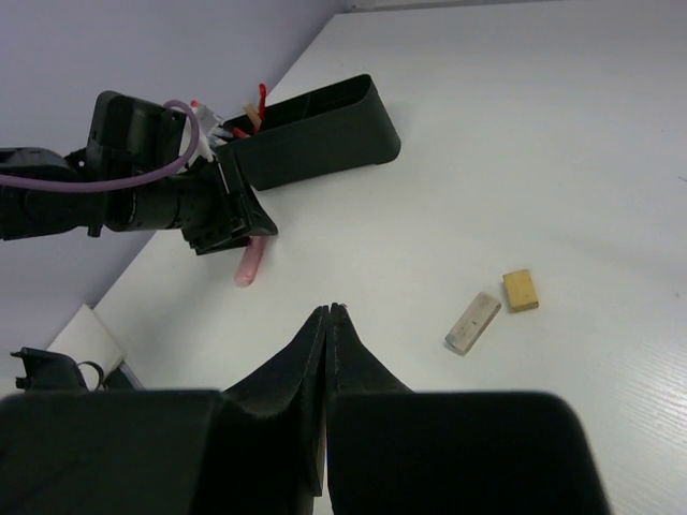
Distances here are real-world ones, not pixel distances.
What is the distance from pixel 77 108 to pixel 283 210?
330 millimetres

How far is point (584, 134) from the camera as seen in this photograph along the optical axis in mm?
418

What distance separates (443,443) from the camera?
0.102 feet

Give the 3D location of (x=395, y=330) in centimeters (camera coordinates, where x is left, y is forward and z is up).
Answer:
(-4.8, 40.6, -6.7)

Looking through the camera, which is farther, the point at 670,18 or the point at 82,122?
the point at 82,122

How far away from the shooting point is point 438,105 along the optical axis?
541 mm

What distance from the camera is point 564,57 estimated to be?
1.588 ft

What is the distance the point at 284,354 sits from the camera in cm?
9.9

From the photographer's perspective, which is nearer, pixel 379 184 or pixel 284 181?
pixel 379 184

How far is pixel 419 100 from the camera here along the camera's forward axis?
56.3 centimetres

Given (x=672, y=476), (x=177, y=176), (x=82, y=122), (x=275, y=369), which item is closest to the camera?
(x=275, y=369)

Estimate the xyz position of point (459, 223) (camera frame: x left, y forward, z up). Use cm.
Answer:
(-11.7, 43.4, 3.8)

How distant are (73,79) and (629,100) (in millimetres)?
683

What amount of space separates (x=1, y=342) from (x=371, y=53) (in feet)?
2.374

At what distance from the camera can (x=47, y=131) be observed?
0.579 meters

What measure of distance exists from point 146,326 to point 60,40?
399 mm

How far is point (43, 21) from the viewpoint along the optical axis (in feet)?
1.765

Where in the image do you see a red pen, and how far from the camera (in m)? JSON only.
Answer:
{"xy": [262, 96], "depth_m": 0.520}
